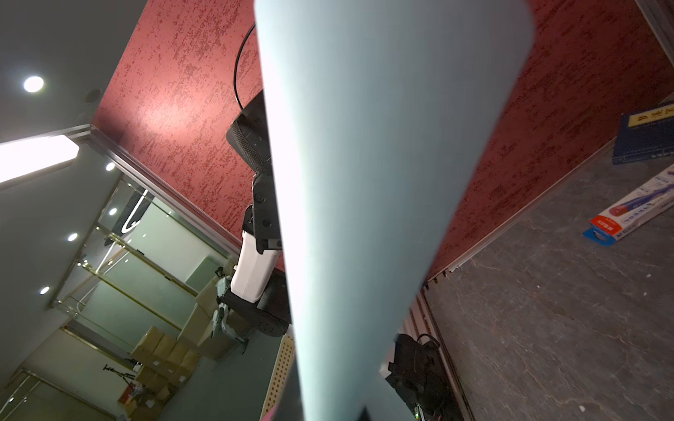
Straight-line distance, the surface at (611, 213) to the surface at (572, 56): 321 mm.
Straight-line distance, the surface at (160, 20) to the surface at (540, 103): 875 mm.
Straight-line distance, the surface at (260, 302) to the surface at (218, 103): 456 mm.
